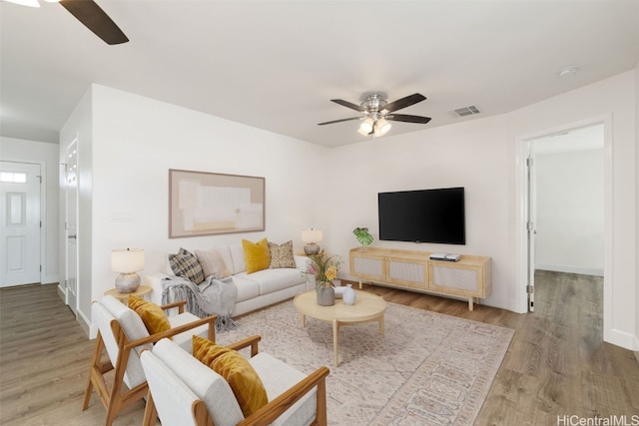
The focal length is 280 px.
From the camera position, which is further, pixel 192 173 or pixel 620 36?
pixel 192 173

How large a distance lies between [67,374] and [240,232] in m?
2.49

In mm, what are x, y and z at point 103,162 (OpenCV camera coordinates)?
(-2392, -563, 3139)

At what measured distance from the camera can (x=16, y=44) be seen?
2307 millimetres

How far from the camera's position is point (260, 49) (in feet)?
7.77

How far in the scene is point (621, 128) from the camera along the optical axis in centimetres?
285

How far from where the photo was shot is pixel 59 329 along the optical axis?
334 centimetres

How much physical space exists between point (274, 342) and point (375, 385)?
1.16 metres

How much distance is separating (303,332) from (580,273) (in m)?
6.33

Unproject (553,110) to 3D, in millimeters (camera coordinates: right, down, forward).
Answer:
(2810, -1234, 3404)

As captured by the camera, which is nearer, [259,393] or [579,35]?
[259,393]

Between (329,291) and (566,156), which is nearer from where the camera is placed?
(329,291)

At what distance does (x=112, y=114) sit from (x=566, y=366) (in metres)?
5.14

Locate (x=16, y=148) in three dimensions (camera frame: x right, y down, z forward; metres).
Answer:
(-5.49, -1.18, 5.14)

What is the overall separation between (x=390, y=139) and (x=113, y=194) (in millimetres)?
4283

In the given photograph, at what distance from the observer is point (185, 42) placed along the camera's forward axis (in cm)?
227

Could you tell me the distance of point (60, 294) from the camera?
185 inches

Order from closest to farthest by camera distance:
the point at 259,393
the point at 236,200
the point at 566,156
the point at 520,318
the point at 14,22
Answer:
1. the point at 259,393
2. the point at 14,22
3. the point at 520,318
4. the point at 236,200
5. the point at 566,156

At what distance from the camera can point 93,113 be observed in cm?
306

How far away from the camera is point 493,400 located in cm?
205

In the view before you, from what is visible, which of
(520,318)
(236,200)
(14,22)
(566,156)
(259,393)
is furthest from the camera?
(566,156)

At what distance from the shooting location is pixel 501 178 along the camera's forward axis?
402cm

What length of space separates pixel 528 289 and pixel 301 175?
13.2 ft
